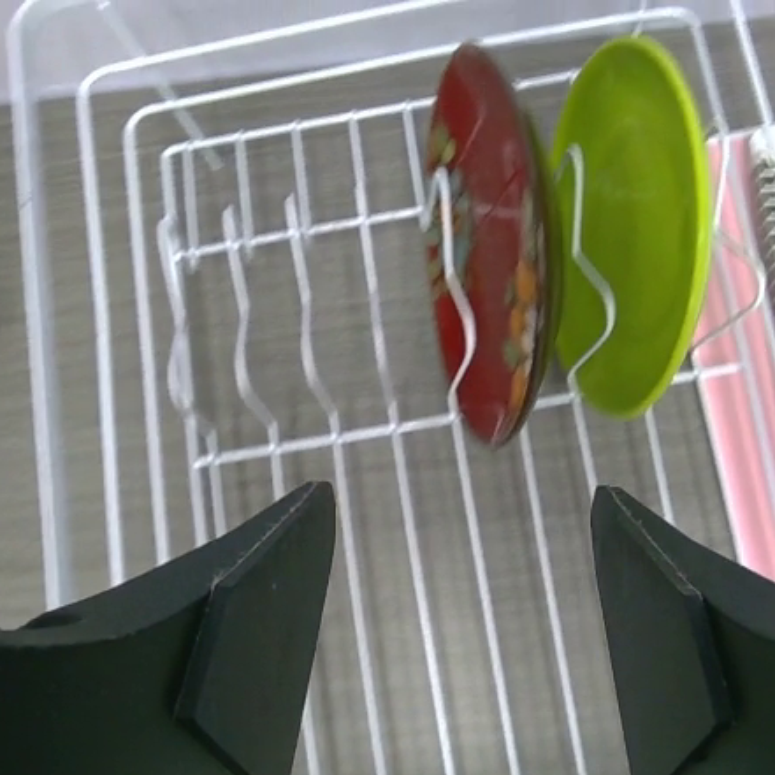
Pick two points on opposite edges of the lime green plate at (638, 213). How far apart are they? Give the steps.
Actual size ~ 14.5 cm
Edges: (614, 40), (641, 415)
Size in the image = sqrt((641 - 614)**2 + (415 - 40)**2) = 376 px
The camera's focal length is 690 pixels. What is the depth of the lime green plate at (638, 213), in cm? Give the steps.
Depth = focal length * actual size / size in the image = 690 * 14.5 / 376 = 26.6 cm
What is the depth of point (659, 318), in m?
0.247
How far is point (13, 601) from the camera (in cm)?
35.3
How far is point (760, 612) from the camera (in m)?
0.079
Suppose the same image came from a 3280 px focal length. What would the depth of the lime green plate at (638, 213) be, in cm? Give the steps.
Depth = focal length * actual size / size in the image = 3280 * 14.5 / 376 = 126.5 cm
